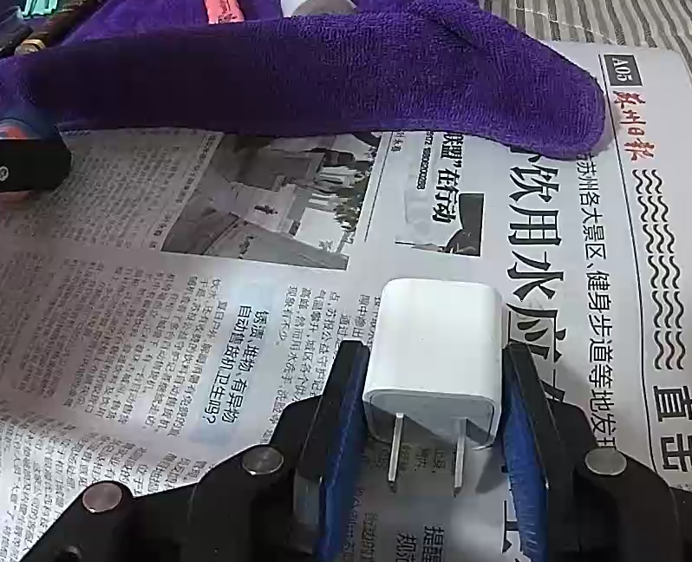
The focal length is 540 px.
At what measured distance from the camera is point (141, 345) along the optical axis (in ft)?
0.465

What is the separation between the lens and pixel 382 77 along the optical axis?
0.541 ft

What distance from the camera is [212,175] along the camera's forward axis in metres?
0.180

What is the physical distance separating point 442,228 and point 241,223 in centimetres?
6.2

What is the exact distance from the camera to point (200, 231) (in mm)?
164

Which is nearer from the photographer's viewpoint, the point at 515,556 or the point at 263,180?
the point at 515,556

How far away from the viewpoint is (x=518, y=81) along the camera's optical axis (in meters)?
0.151

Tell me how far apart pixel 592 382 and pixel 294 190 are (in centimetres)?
10.6

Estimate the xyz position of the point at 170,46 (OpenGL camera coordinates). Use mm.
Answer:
(-65, 80, -169)

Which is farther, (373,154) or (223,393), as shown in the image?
(373,154)

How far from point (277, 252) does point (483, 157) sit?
7.2 centimetres

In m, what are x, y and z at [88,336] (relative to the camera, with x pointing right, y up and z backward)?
(-0.077, -0.018, -0.145)

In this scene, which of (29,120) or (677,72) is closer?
(677,72)

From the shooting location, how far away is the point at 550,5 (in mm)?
224

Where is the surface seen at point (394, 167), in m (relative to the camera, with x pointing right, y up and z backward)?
(0.015, 0.036, -0.168)

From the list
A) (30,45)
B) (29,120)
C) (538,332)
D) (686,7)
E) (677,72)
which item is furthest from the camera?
(30,45)

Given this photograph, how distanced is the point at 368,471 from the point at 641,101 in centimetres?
15.5

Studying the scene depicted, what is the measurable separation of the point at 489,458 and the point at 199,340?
0.080 metres

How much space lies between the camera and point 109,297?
154mm

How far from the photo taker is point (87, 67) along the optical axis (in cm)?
17.9

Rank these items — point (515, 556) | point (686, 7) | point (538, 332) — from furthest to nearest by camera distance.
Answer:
point (686, 7) → point (538, 332) → point (515, 556)

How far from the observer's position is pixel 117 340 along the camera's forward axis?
0.472 ft
